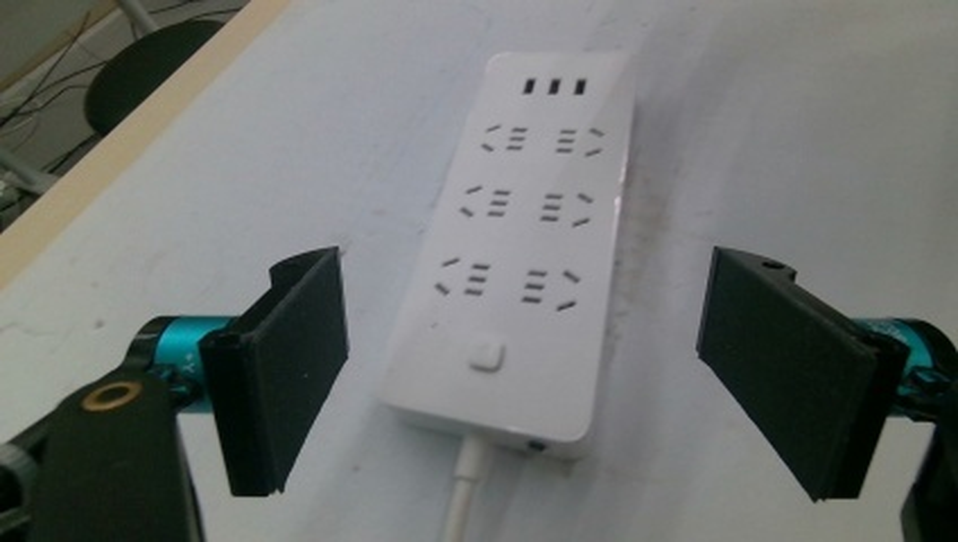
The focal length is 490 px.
1. Planning a pinch grasp: is the power strip narrower than the 20cm finger gap?
(a) Yes
(b) No
(a)
2. Distance of the power strip from the lens?
(a) 22.2cm
(b) 43.3cm
(c) 84.6cm
(d) 11.4cm
(a)
